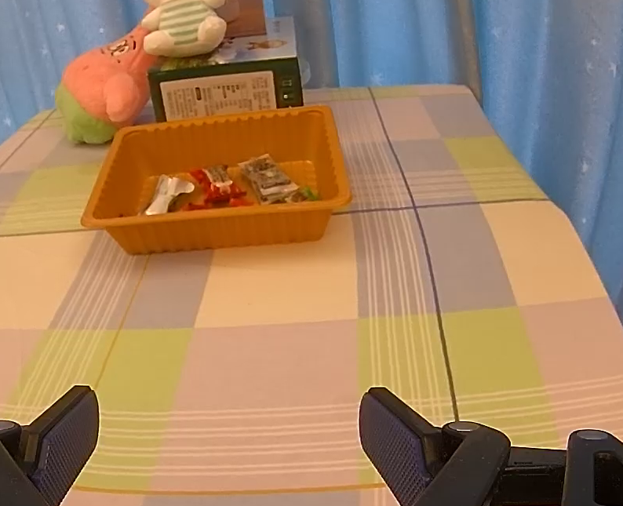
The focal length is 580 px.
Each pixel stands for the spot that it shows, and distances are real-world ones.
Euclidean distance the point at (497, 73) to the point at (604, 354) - 68.4 centimetres
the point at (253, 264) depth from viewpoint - 58.7 centimetres
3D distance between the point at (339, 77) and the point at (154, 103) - 41.0 centimetres
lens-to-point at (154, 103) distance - 75.8 centimetres
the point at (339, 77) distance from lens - 104.7 centimetres
